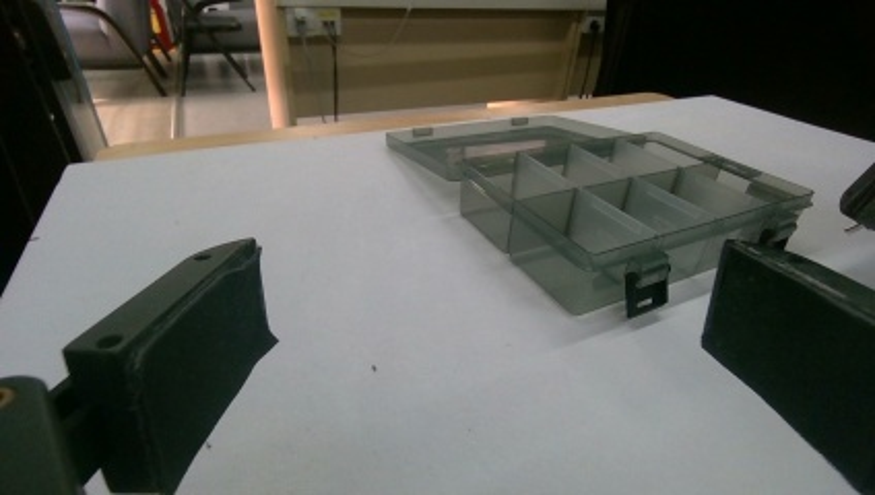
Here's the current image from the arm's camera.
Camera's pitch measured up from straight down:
56 deg
